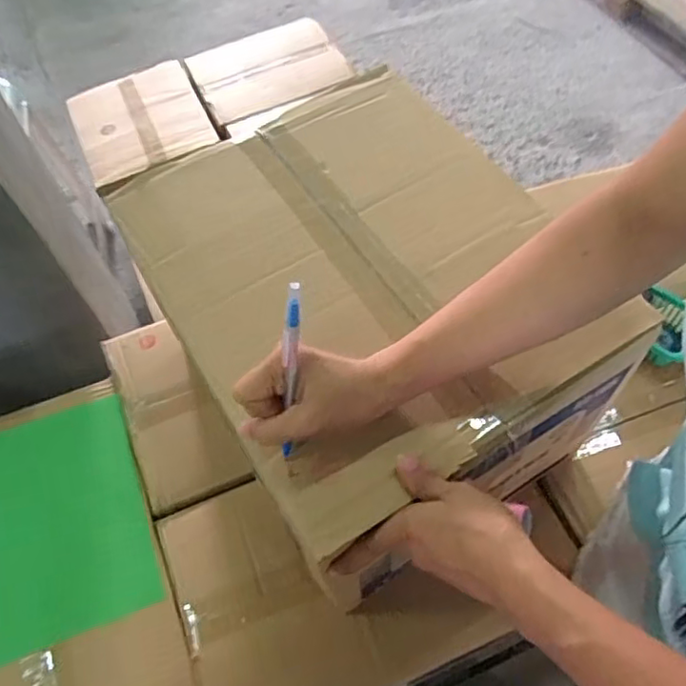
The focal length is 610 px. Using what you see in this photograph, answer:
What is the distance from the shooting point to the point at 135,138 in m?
1.753

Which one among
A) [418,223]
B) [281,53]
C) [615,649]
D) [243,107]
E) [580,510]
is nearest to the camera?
[615,649]

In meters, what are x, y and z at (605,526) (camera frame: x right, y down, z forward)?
(0.255, 0.178, 0.596)

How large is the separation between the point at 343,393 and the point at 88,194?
2111 mm

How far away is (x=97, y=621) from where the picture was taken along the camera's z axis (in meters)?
0.706

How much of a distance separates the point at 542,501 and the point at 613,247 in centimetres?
42.2

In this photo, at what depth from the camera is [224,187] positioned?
1.952 feet

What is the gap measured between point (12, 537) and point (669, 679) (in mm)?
738

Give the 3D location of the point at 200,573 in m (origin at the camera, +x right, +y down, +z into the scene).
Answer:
(-0.166, 0.268, 0.714)

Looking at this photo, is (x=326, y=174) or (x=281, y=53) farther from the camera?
(x=281, y=53)

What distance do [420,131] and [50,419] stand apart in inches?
23.63

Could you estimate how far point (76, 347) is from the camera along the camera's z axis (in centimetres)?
98.4

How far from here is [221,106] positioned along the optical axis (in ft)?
6.019

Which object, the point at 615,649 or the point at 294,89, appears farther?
the point at 294,89

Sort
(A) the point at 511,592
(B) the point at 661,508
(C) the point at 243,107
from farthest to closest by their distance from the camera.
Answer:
(C) the point at 243,107 → (B) the point at 661,508 → (A) the point at 511,592

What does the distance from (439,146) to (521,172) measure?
1.940 metres

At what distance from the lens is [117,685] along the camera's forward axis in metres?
0.658

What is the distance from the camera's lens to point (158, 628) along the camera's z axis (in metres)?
0.683

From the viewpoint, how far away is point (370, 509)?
1.426 ft

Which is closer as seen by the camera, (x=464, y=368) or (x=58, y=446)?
(x=464, y=368)

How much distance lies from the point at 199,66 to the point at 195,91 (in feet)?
0.463

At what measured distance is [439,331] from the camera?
16.66 inches

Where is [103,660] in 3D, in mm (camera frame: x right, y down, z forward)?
(-262, 348, 672)
